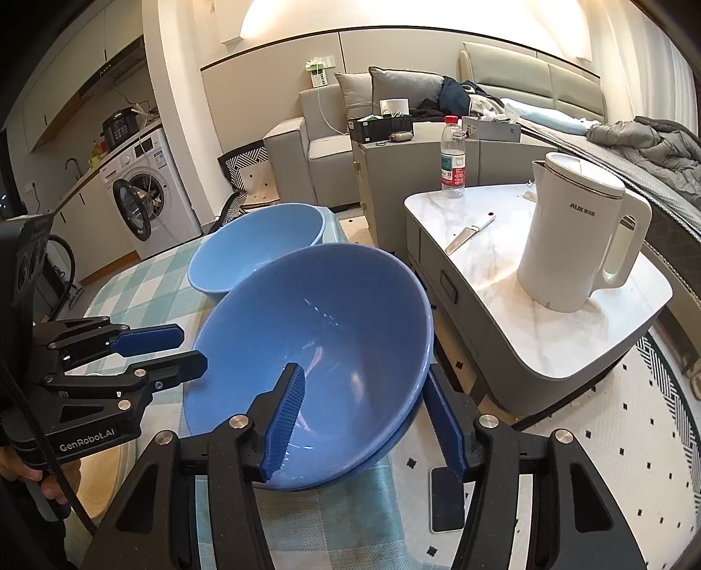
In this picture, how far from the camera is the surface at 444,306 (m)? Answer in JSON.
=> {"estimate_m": 0.591}
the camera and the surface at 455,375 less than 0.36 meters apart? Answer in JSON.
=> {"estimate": false}
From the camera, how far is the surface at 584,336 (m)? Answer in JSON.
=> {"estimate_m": 0.314}
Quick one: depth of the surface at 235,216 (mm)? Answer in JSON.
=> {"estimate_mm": 1658}
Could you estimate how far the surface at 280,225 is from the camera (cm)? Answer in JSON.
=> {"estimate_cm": 33.7}
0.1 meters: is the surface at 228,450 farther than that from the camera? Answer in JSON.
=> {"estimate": false}
